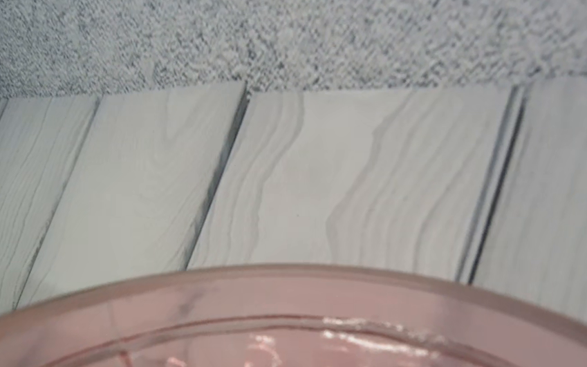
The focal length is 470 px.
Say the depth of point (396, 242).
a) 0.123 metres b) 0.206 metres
b
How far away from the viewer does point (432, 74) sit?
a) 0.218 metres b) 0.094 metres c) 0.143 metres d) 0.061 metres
a
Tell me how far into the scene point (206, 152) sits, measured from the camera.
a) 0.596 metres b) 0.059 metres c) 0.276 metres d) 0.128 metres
c
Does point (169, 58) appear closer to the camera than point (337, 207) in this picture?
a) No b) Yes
a
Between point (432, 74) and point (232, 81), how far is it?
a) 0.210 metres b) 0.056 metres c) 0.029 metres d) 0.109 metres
d
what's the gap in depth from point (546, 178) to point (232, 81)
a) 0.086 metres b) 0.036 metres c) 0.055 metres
a
